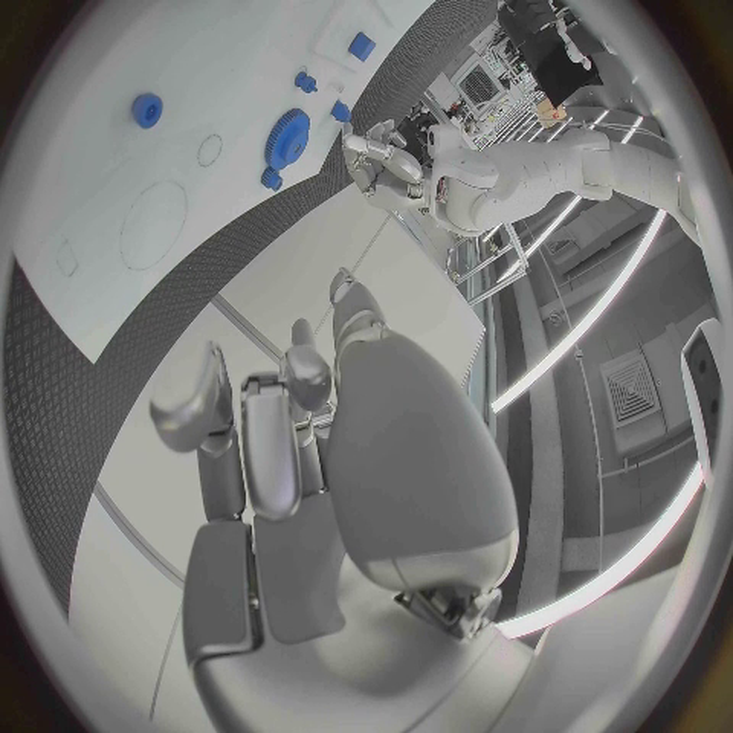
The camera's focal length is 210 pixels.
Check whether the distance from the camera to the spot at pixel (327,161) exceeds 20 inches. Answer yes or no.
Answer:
no
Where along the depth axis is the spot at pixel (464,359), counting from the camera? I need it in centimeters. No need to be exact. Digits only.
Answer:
139
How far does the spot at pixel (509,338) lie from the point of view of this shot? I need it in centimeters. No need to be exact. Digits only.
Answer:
262
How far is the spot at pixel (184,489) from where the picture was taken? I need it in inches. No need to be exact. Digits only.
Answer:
25
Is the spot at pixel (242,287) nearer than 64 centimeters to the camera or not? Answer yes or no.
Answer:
no
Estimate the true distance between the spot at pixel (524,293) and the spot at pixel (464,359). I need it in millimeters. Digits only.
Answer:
2445
